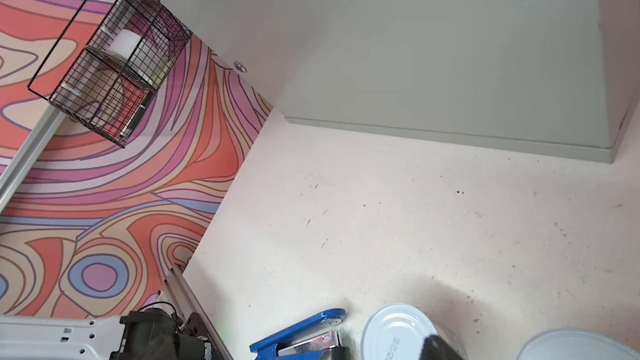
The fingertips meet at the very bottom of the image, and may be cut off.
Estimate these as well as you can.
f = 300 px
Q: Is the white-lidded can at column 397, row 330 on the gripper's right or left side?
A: right
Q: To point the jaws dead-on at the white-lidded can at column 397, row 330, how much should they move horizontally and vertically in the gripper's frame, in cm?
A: 9.2 right, then 13.9 down
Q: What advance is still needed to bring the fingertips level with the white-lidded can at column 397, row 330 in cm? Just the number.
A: 11.6
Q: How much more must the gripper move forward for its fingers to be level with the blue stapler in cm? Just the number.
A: 16.0
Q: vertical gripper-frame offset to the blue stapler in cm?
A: 23.6 down
